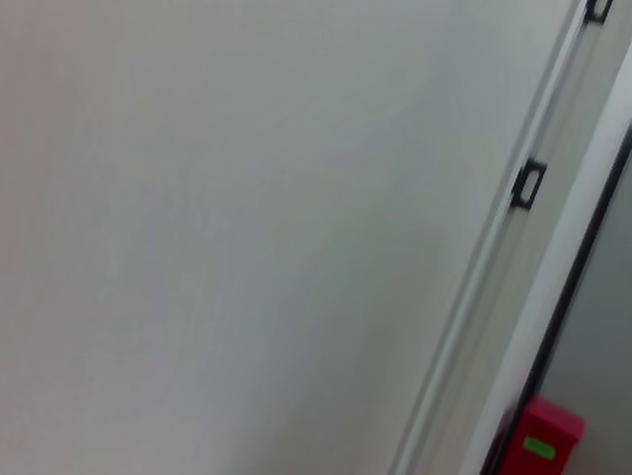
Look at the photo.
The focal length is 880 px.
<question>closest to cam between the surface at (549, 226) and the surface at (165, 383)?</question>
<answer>the surface at (165, 383)</answer>
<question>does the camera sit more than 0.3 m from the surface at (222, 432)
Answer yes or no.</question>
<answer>yes</answer>
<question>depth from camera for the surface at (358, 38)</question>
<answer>0.596 m</answer>
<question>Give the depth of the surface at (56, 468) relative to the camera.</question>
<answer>0.479 m</answer>
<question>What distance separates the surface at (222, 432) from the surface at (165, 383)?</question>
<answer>0.122 m</answer>
